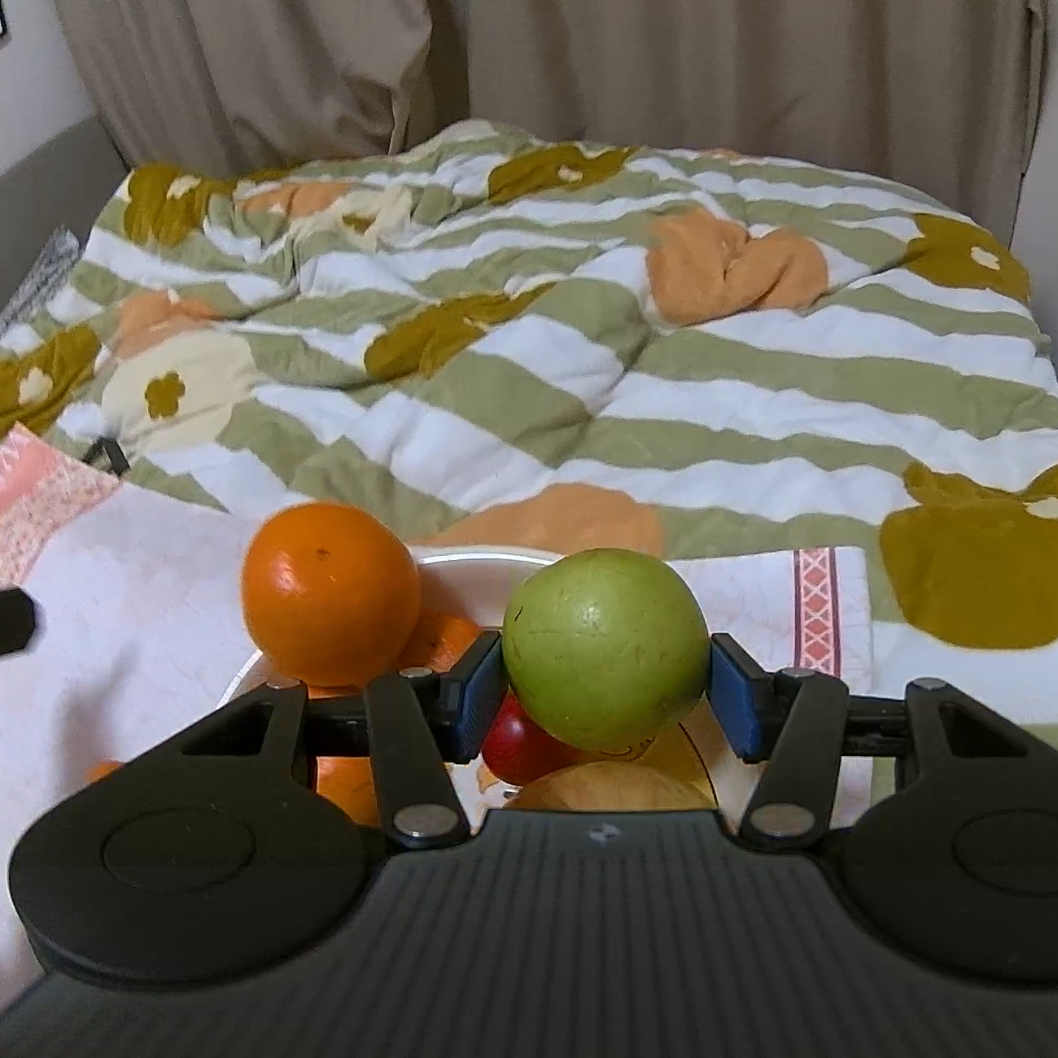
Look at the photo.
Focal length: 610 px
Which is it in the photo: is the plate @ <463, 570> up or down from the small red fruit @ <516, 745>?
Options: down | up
up
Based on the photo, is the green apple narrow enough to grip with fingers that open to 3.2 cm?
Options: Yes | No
No
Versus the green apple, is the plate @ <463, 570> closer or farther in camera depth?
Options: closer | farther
farther
